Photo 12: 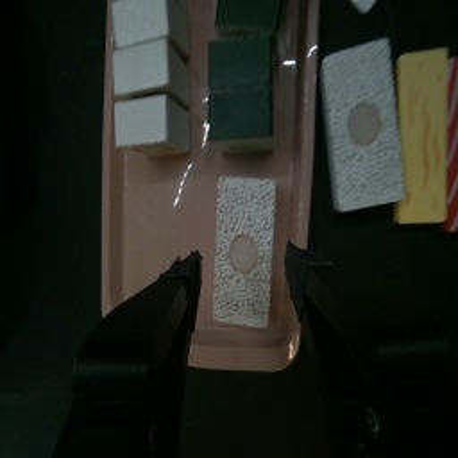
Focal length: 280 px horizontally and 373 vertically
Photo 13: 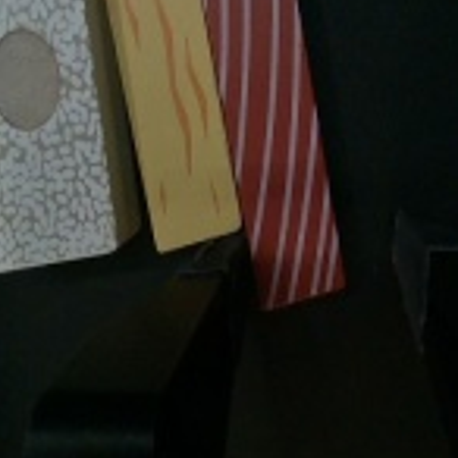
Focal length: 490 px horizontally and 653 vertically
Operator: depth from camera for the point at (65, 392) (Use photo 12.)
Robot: 21.9 cm or so.
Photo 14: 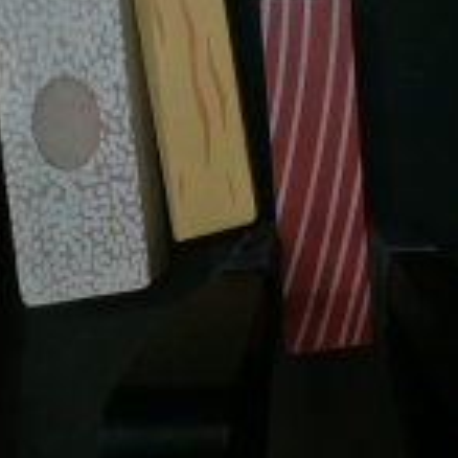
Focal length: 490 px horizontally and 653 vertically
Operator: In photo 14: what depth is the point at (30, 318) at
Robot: It's 15.2 cm away.
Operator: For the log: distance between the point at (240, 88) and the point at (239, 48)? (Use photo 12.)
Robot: Close to 1.6 cm.
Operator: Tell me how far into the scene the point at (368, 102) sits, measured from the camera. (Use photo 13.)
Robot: Looks like 12.0 cm.
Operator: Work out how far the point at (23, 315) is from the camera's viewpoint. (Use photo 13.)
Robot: It's 13.7 cm away.
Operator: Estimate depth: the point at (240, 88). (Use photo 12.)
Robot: It's roughly 15.2 cm from the lens.
